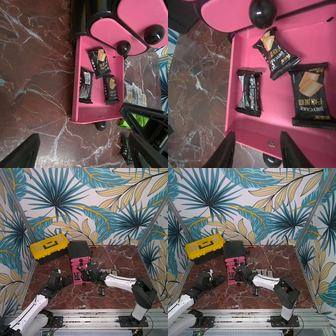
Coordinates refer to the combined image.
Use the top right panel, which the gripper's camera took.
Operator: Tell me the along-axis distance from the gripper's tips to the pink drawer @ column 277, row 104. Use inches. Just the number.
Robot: 2.7
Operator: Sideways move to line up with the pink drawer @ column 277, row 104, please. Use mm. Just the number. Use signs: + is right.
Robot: +35
